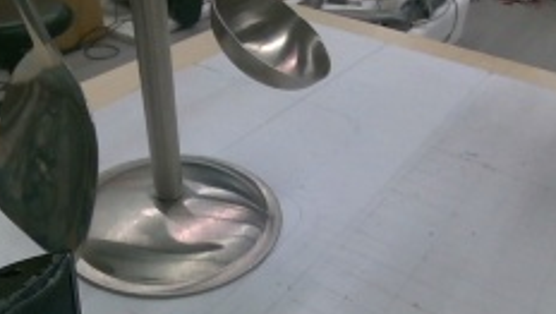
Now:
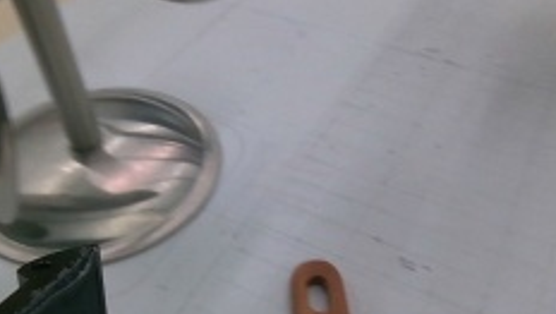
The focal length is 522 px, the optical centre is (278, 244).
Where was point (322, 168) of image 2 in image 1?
[369, 241]
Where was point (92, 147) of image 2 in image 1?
[175, 198]
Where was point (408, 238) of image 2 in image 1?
[443, 307]
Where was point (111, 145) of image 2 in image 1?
[187, 201]
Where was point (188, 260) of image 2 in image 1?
[247, 302]
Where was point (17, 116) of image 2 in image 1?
[107, 169]
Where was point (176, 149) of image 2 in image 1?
[240, 213]
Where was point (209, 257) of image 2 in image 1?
[266, 303]
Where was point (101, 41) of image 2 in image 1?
[184, 117]
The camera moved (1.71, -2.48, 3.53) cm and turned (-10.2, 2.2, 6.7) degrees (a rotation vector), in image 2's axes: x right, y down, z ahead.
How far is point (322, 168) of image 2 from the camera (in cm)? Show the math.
Same point in image 1: (369, 241)
Lens distortion: small
Corrected for the turn = (369, 241) rotated by (10.2, -2.2, -6.7) degrees = (344, 138)
Parallax in y = 138 - 168 = -30 px
Pixels from centre = 138 - 244 = -106 px
Depth = (focal length * move down - pixels from centre * move ahead) / parallax = (522 * (-2.48) - (-106) * 3.53) / (-30) = (-1294.56 - (-374.18)) / (-30) = -920.38 / (-30) = 30.7 cm
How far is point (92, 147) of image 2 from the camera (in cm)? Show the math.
Same point in image 1: (175, 198)
Lens distortion: small
Corrected for the turn = (175, 198) rotated by (10.2, -2.2, -6.7) degrees = (140, 115)
Parallax in x = 140 - 92 = 48 px
Pixels from centre = 140 - 278 = -138 px
Depth = (focal length * move right - pixels from centre * move ahead) / parallax = (522 * 1.71 - (-138) * 3.53) / 48 = (892.62 - (-487.14)) / 48 = 1379.76 / 48 = 28.7 cm
